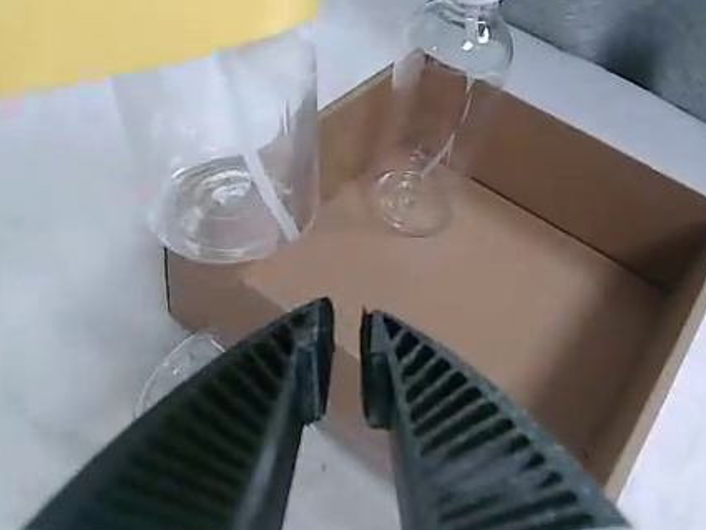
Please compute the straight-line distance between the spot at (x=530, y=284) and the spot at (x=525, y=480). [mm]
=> ~262 mm
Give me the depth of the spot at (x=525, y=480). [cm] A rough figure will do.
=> ~9 cm
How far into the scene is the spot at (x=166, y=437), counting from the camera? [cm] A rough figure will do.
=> ~10 cm
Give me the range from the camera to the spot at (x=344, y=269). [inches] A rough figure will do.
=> ~13 in
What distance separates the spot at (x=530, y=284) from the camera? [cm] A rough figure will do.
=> ~35 cm
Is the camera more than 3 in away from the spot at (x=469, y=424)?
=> yes
